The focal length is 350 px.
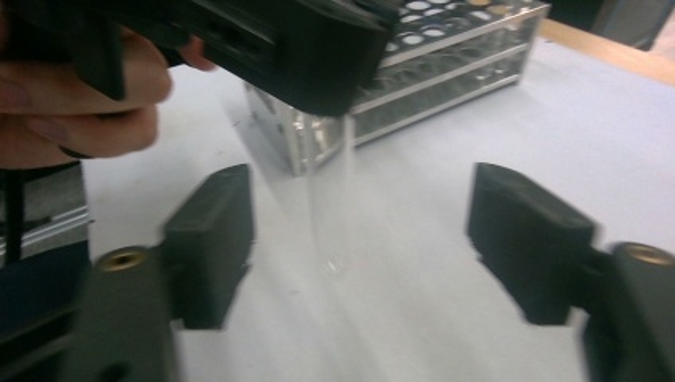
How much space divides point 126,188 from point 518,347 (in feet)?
0.935

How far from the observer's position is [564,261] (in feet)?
0.235

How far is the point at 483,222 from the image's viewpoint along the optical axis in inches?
3.72

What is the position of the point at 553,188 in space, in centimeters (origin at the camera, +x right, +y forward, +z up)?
(15.3, 24.3, 0.2)

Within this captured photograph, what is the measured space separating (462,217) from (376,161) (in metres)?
0.079

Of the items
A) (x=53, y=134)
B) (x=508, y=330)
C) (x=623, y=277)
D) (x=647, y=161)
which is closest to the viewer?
(x=623, y=277)

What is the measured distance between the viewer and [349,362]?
0.566 feet

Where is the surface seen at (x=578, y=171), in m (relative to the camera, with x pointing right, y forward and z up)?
(0.179, 0.254, 0.015)

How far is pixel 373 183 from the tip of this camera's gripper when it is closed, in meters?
0.146

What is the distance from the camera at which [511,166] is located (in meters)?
0.261

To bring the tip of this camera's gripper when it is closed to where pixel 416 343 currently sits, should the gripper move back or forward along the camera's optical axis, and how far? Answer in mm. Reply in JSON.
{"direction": "forward", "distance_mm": 65}

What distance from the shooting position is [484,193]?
0.093 meters

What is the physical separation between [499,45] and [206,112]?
27.6cm

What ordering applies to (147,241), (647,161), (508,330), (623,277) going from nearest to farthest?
(623,277) < (508,330) < (147,241) < (647,161)

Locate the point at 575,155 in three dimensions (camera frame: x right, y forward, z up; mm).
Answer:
(184, 266, 27)

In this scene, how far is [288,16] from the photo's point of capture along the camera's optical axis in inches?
2.78

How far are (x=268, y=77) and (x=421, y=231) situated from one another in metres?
0.170

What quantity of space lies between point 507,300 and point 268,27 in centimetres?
18.6

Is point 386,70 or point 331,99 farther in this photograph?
point 386,70

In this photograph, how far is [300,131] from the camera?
0.242m

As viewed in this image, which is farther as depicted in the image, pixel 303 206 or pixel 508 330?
pixel 303 206

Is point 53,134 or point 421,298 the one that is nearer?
point 53,134

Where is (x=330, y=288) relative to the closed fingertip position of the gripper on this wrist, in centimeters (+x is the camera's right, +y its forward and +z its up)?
(-1.3, 8.8, -5.0)

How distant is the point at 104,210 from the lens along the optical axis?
0.255m

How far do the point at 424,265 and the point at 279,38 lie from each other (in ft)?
0.551

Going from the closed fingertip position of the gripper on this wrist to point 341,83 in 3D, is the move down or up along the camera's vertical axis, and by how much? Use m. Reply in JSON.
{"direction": "up", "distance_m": 0.030}

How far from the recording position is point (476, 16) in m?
0.278
